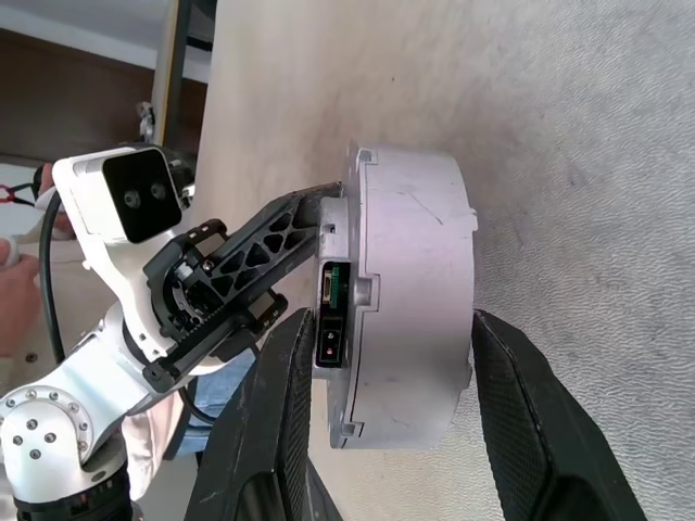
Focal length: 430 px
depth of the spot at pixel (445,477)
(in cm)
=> 16.0
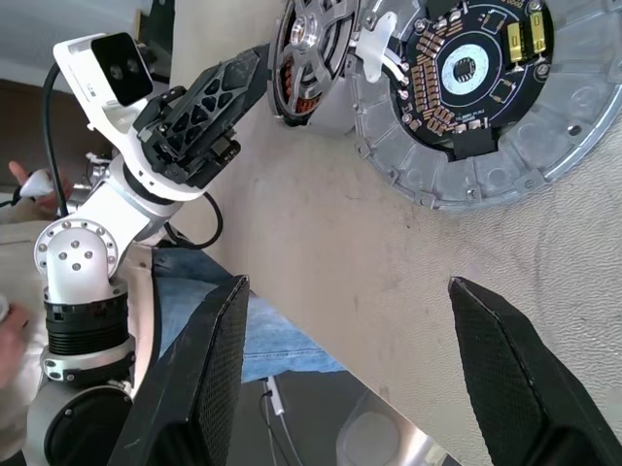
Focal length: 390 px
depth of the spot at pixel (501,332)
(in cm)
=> 7.8
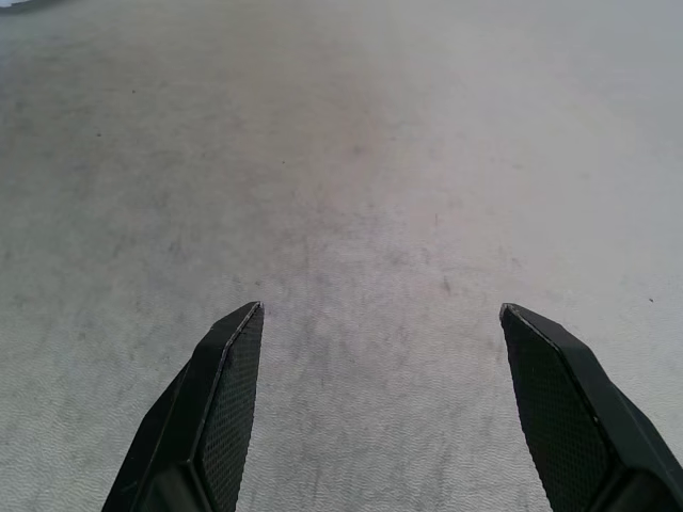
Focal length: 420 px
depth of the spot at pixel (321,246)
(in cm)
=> 18.1
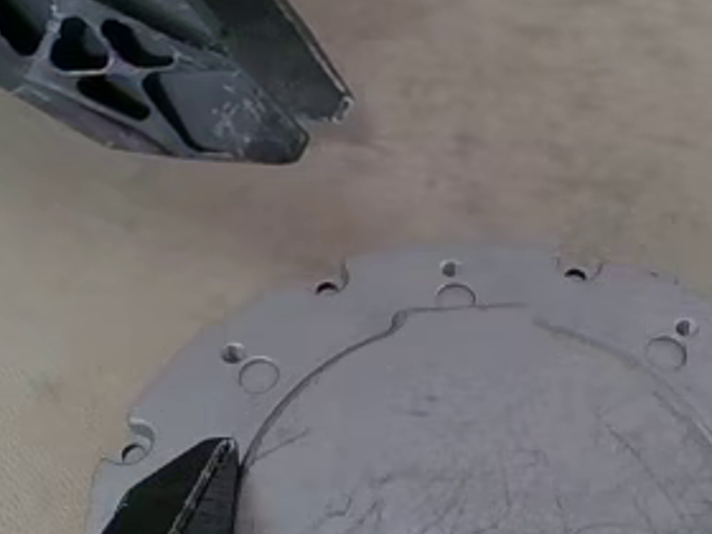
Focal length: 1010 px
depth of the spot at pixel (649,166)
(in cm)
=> 17.6
